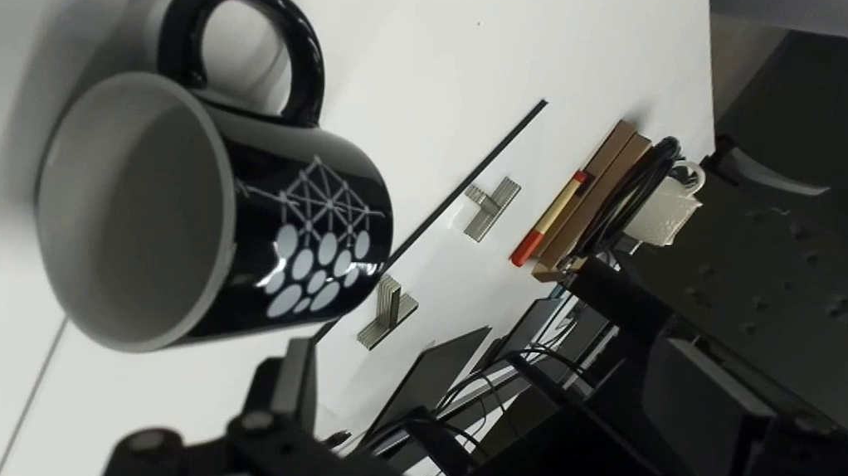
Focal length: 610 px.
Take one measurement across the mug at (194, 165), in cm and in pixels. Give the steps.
Physical size: about 10.5 cm
Endpoints: (37, 193), (345, 140)
Apparent size = sqrt((345 - 37)^2 + (193 - 140)^2) = 313 px
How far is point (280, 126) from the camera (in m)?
0.192
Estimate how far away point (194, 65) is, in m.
0.184
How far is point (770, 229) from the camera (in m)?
2.970
